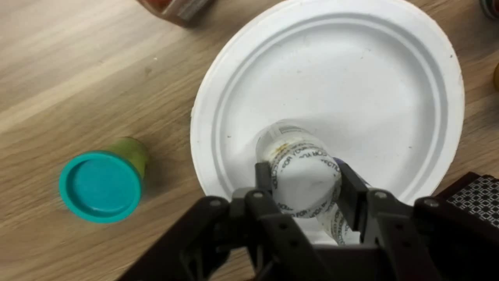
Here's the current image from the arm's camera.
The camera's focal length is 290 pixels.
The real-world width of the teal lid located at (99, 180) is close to 2.0 inches.
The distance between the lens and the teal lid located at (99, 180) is 7.4 inches.
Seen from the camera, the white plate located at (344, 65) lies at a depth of 8.9 inches.
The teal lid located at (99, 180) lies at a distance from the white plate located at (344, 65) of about 7.7 inches.
